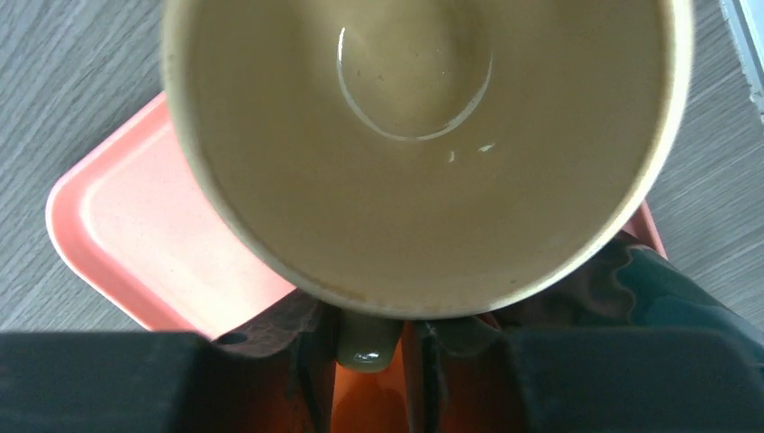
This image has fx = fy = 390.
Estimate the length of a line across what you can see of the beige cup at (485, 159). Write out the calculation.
Real span: about 8.9 cm
Edges: (187, 159), (665, 159)
Span in the image = 665 - 187 = 478 px
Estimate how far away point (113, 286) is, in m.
0.178
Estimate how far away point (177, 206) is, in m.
0.169
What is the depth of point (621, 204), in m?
0.073
